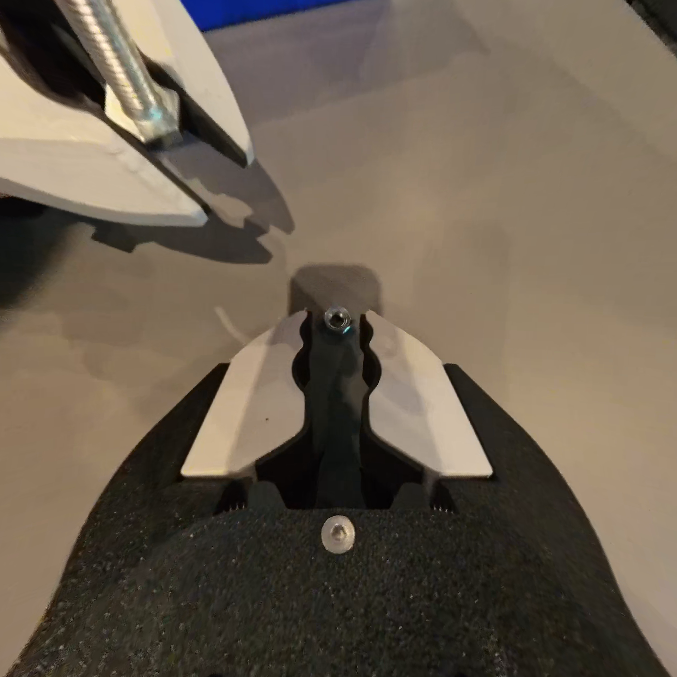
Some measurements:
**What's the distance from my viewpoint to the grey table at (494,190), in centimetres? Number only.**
17.8

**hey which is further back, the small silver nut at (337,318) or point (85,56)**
small silver nut at (337,318)

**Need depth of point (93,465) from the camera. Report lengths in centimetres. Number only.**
12.2

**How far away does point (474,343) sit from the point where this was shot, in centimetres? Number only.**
15.1

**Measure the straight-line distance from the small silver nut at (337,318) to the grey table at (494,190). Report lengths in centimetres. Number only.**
13.3

